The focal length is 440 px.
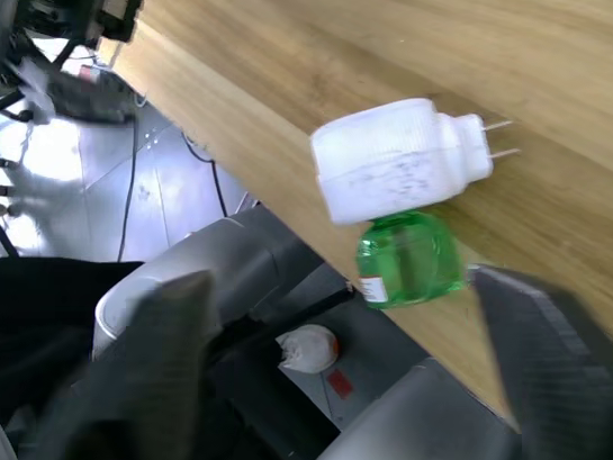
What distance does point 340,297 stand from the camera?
0.988m

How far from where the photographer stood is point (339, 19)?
10.51 inches

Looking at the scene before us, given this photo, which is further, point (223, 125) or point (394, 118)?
point (223, 125)

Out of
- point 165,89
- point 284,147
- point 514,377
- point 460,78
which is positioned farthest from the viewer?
point 165,89

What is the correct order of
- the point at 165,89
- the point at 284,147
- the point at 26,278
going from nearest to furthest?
the point at 284,147 → the point at 165,89 → the point at 26,278

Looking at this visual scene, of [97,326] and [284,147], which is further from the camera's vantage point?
[97,326]

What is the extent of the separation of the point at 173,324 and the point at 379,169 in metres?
0.126

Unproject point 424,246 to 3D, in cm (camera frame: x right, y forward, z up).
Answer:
(5.2, 19.3, -0.8)

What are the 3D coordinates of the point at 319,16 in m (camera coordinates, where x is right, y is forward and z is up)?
(0.008, 0.276, 0.134)

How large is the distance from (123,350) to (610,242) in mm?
191

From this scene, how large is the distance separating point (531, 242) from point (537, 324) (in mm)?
140

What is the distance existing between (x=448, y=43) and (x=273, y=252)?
0.859ft

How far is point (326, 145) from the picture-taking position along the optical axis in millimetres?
195

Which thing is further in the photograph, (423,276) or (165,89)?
(165,89)

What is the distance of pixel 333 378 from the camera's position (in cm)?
101.2

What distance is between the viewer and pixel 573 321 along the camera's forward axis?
0.072 m

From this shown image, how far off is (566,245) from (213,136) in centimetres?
24.5

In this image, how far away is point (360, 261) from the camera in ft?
0.681

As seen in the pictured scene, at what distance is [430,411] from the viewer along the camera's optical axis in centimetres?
30.0

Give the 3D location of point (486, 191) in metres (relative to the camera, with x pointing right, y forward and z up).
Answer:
(0.087, 0.214, 0.019)

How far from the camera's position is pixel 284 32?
0.294 metres

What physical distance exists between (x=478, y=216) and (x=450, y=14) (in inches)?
4.17

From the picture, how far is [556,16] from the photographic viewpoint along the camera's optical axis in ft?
0.652
